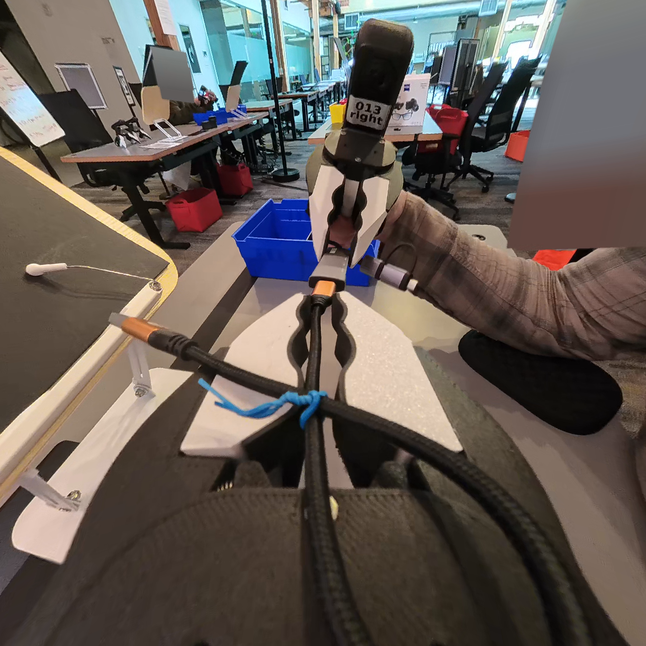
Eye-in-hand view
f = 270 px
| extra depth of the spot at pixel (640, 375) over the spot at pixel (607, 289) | 0.825 m |
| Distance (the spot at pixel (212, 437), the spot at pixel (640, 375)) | 1.713 m |
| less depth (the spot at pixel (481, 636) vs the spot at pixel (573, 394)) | the spot at pixel (481, 636) |
